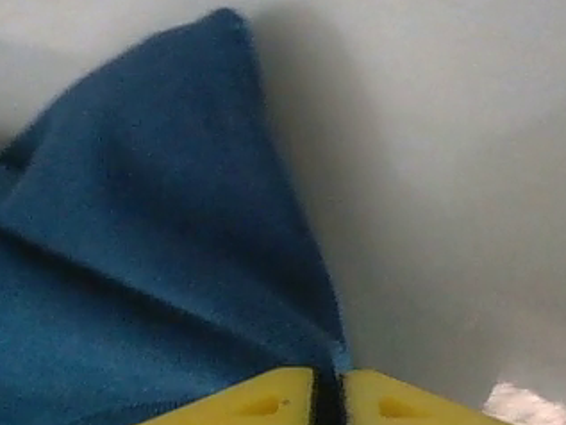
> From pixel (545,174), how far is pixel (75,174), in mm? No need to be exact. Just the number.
80
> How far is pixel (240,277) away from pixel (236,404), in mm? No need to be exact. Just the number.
37
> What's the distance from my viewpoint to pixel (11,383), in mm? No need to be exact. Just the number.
148
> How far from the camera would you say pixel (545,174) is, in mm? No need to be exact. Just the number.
97
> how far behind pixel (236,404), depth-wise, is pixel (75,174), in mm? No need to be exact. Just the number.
46
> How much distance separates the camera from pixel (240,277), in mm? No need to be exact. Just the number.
117
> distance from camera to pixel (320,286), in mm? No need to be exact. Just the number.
113
